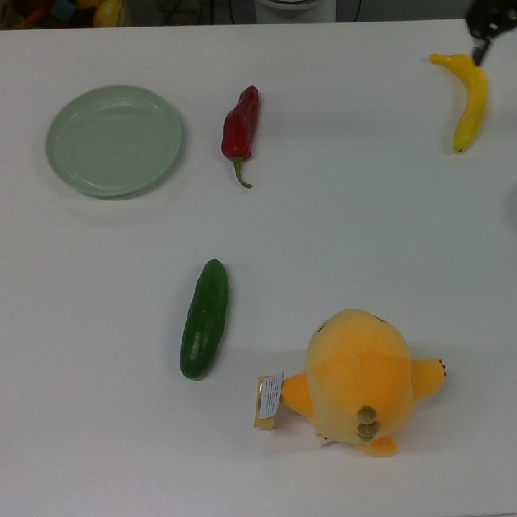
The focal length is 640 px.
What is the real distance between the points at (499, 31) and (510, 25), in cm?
1.5
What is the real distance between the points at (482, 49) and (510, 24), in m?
0.046
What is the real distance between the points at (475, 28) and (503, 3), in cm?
4.5
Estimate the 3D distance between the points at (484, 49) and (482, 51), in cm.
0.3
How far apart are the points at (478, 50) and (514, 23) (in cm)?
5.3
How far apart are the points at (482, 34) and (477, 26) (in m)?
0.020
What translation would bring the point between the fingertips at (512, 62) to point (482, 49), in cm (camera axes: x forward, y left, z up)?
-3.4, 4.3, 0.5
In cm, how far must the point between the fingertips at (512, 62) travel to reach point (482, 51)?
5.6
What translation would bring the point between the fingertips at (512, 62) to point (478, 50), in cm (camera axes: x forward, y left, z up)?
-3.1, 4.6, 0.4
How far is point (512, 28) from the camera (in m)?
0.691
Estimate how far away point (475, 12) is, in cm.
69.7
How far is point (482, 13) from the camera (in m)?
0.675
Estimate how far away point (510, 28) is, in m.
0.691
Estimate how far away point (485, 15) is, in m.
0.677
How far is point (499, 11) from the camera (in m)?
0.698
